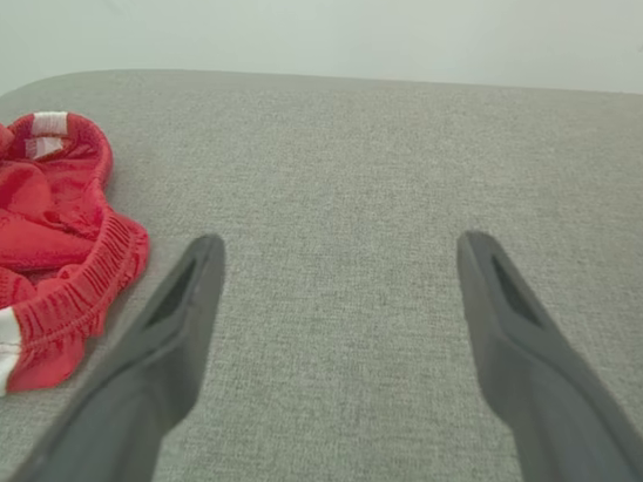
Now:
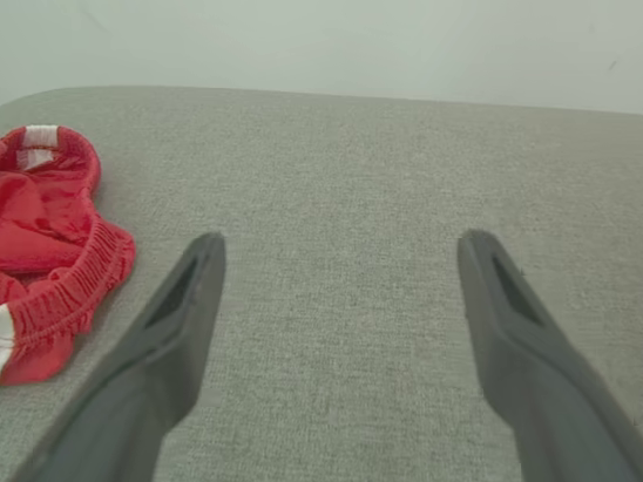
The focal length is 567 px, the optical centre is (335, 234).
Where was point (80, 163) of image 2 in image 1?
[91, 152]
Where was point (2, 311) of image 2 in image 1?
[7, 314]
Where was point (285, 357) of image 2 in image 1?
[311, 361]
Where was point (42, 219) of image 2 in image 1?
[52, 212]
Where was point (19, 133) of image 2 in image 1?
[27, 120]
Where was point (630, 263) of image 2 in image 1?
out of view
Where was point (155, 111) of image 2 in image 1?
[168, 96]
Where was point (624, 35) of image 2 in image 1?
out of view
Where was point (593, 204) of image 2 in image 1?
[635, 194]
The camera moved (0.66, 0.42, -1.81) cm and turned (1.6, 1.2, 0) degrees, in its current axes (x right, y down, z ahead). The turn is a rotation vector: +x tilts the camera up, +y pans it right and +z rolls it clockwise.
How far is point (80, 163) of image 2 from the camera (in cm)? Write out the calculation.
Match in image 1: (91, 152)
Lens distortion: small
With the camera's turn undone = (91, 152) rotated by (-1.6, -1.2, 0) degrees = (78, 167)
Parallax in y = 167 - 163 = 4 px, too small to triangulate
Estimated depth ≈ 33.1 cm
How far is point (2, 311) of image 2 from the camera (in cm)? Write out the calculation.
Match in image 1: (7, 314)
Lens distortion: small
With the camera's turn undone = (7, 314) rotated by (-1.6, -1.2, 0) degrees = (-11, 331)
Parallax in y = 331 - 311 = 20 px
Pixels from centre = 331 - 234 = 97 px
Depth = (focal length * move down - pixels from centre * move ahead) / parallax = (567 * 0.42 - 97 * (-1.81)) / 20 = (238.14 - (-175.57)) / 20 = 413.71 / 20 = 20.7 cm
